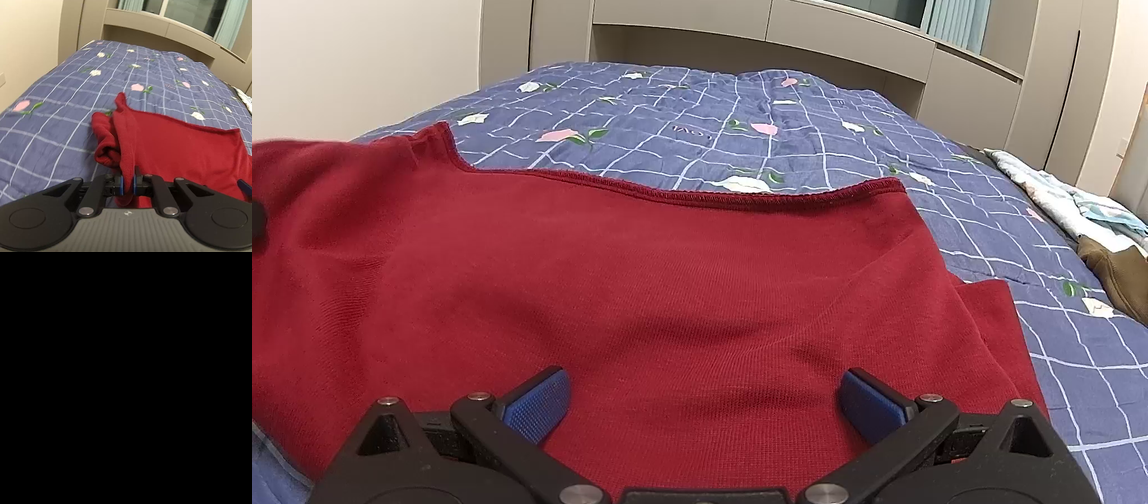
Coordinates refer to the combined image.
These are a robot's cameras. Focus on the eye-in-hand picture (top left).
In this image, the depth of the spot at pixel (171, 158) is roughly 0.255 meters.
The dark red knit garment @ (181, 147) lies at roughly 0.281 meters from the camera.
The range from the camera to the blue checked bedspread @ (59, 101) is 0.334 meters.
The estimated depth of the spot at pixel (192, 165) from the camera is 0.246 meters.
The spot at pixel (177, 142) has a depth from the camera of 0.289 meters.
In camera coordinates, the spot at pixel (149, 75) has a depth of 0.582 meters.
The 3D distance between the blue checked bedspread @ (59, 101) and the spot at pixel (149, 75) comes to 0.395 meters.
